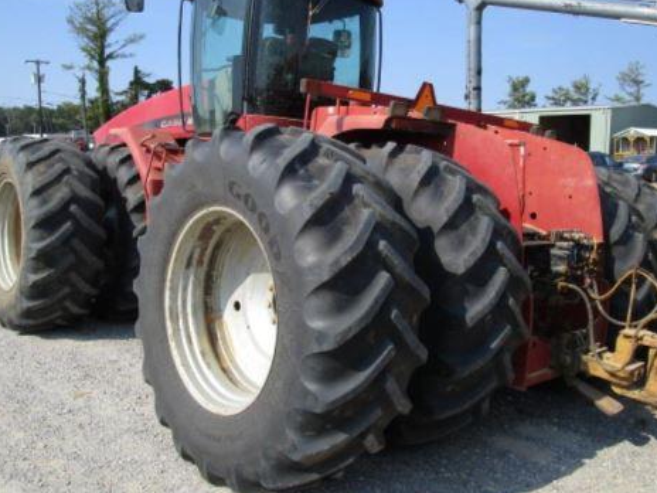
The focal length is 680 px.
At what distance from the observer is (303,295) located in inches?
97.6

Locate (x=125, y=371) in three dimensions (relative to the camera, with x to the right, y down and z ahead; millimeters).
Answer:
(-1316, 811, 4432)

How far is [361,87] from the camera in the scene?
5.09 metres

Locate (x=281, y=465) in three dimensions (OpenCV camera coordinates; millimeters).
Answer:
(-177, 818, 2571)

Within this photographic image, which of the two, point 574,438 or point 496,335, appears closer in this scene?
point 496,335

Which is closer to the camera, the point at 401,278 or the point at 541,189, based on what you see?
the point at 401,278

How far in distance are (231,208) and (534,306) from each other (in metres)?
1.58

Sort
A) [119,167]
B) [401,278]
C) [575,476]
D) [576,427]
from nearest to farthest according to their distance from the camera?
[401,278] → [575,476] → [576,427] → [119,167]

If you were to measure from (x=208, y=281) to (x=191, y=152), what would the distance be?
0.67m

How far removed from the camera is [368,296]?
2417 millimetres

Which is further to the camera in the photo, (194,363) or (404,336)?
(194,363)

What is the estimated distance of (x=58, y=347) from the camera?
494cm

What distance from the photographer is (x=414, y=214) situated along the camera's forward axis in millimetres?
2859

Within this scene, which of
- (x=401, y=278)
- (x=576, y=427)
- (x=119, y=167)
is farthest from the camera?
(x=119, y=167)

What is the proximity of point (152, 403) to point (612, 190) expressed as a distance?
3052 millimetres

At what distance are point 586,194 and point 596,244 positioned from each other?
0.26 metres

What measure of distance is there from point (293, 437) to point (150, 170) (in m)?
2.93

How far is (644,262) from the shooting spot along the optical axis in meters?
3.76

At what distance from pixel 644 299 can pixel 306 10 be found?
274 centimetres

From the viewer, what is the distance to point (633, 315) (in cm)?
364

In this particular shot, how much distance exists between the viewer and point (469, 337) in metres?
2.76

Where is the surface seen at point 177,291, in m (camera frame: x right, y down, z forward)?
(-0.74, 0.22, 3.35)

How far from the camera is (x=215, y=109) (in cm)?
481
